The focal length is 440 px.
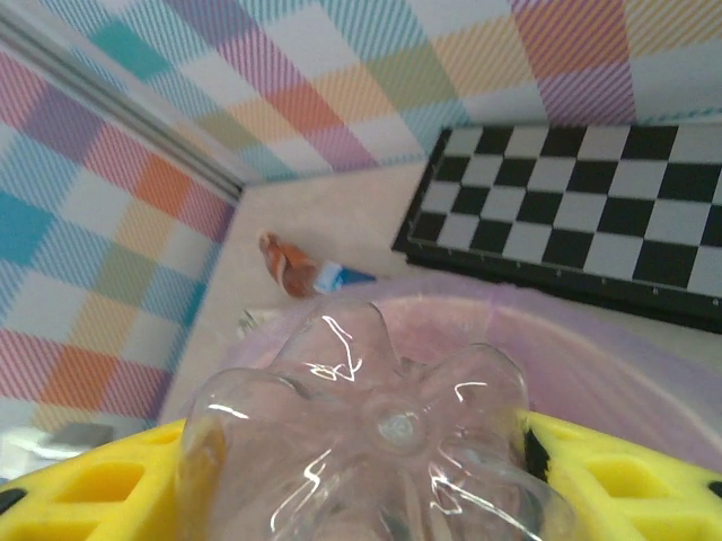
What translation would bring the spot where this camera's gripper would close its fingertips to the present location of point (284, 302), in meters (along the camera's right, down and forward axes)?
(-0.108, 0.011, 0.574)

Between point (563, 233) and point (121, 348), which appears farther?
point (121, 348)

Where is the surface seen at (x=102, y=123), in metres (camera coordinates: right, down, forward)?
(-0.408, -0.239, 0.706)

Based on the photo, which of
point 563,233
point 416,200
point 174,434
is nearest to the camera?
point 174,434

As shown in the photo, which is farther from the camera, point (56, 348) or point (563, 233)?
point (56, 348)

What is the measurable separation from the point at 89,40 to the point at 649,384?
742 millimetres

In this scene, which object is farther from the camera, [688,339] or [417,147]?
[417,147]

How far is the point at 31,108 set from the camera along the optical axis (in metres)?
0.628

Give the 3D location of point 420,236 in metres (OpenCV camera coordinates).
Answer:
(0.077, -0.043, 0.527)

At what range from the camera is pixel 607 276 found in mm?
393

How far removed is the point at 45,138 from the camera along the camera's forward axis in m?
0.643

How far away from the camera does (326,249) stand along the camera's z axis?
0.667 meters

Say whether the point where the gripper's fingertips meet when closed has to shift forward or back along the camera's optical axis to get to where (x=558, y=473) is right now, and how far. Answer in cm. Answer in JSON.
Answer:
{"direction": "back", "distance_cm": 2.5}

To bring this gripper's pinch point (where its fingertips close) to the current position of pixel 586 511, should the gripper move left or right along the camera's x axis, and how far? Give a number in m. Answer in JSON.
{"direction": "right", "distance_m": 0.030}

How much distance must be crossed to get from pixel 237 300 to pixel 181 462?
684mm

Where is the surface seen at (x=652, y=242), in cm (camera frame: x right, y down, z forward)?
(25.9, -2.5, 38.3)

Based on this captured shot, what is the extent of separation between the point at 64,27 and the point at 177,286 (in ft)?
1.401

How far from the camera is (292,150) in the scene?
733 mm

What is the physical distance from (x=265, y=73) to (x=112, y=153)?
321 millimetres

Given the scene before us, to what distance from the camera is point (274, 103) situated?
63.0 centimetres

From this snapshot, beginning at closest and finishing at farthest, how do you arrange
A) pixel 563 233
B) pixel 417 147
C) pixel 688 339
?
pixel 688 339, pixel 563 233, pixel 417 147

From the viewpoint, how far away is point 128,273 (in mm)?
743

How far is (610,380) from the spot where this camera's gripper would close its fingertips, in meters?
0.096

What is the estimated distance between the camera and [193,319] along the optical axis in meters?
0.845

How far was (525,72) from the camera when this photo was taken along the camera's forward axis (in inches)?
18.49

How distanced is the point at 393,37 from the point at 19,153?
1.771 ft

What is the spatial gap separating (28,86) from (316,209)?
44.3 cm
